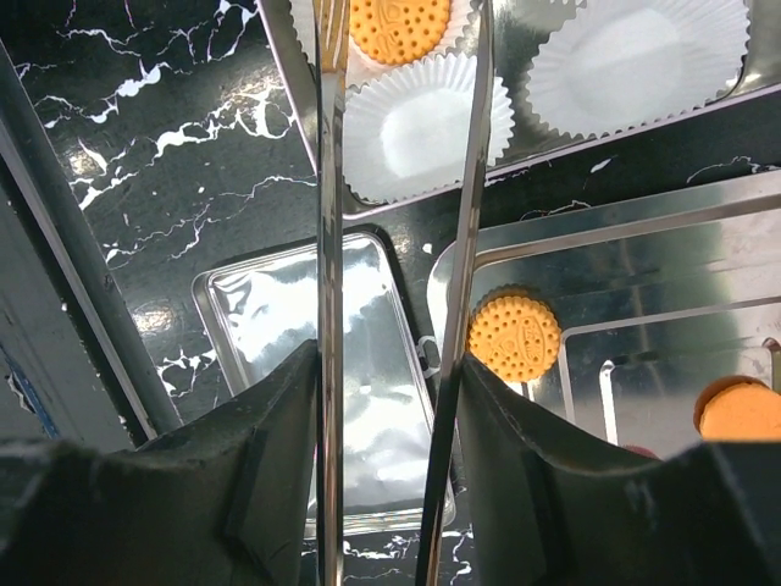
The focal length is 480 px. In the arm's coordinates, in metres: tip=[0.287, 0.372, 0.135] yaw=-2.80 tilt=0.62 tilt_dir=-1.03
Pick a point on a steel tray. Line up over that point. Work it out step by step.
Steel tray: pixel (521, 36)
Where the gripper would land: (422, 276)
Offset right in the picture ≈ 0.045 m
Offset up in the picture ≈ 0.114 m
Picture right, in the arm's axes = (cos(yaw), sin(yaw)) = (cos(-2.80), sin(-2.80)) = (-0.942, -0.335)
Picture up, in the arm's axes = (-sin(yaw), cos(yaw)) = (0.335, -0.942)
Move = offset right × picture right + offset up × picture up = 0.045 × (-0.942, -0.335) + 0.114 × (0.335, -0.942) = (-0.004, -0.122) m
New position = tip + move = (0.287, 0.372) + (-0.004, -0.122) = (0.283, 0.250) m
Length of the move = √((-0.004)² + (-0.122)²) = 0.122 m
Lined up before the move (within 0.02 m)? 0.122 ≥ 0.02, so no
